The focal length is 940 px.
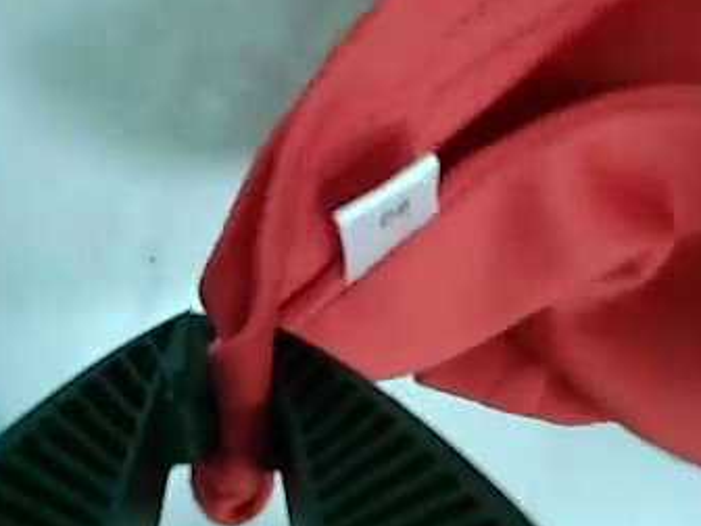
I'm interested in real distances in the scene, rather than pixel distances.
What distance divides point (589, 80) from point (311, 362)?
2.52 inches

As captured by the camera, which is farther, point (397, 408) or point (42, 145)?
point (42, 145)

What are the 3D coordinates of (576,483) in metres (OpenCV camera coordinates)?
(0.051, 0.050, 0.224)

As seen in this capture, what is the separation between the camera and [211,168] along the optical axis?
0.161 metres

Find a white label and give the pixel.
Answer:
(387, 218)

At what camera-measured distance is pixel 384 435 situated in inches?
4.23

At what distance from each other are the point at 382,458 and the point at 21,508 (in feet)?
0.124

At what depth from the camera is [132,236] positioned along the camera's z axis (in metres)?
0.168

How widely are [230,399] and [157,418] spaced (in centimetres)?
1.2

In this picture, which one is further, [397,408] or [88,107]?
[88,107]

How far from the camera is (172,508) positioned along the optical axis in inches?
8.49

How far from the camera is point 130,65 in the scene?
14.8 centimetres

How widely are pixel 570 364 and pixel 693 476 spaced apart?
0.238 ft

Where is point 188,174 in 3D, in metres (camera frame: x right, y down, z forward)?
(-0.028, -0.015, 0.161)

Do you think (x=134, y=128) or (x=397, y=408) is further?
(x=134, y=128)

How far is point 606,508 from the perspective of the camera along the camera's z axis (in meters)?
0.230

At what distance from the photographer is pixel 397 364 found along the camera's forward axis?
165mm

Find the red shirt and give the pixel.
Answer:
(649, 234)

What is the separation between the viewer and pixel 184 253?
0.562 feet
